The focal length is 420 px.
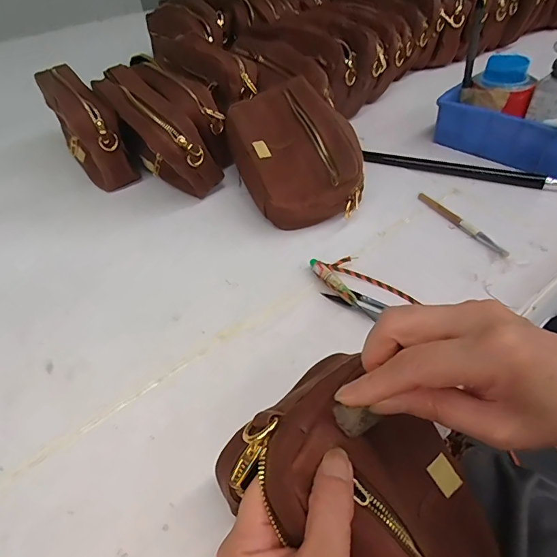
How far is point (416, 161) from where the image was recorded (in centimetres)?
55.4

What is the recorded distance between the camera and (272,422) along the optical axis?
0.236 meters

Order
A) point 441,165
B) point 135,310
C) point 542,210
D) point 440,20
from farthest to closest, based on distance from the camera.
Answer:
point 440,20 → point 441,165 → point 542,210 → point 135,310

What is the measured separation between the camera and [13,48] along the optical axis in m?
0.876

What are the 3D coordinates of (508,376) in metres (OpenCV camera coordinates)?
(0.100, 0.043, 0.183)

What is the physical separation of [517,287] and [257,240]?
0.264 metres

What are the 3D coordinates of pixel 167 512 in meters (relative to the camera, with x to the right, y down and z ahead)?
(-0.073, 0.153, 0.275)

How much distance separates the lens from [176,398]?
0.332 m

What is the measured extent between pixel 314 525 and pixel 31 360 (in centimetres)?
29.3

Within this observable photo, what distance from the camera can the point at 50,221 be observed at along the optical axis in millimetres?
519

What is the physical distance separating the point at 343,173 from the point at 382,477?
0.316m

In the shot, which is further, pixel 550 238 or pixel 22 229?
pixel 22 229

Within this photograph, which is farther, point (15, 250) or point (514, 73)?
point (514, 73)

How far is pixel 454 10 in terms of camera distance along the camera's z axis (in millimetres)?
786

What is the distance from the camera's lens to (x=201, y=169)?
1.679 ft

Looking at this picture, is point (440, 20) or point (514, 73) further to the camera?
point (440, 20)

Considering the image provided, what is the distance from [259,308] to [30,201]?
14.24 inches

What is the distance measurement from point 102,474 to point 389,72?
72.0 centimetres

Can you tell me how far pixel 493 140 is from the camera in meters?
0.546

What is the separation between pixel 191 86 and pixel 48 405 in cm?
39.2

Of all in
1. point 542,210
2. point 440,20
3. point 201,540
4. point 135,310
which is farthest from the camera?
point 440,20

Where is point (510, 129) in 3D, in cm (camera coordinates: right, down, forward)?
(28.7, -18.4, 51.9)

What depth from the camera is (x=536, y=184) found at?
0.505 m
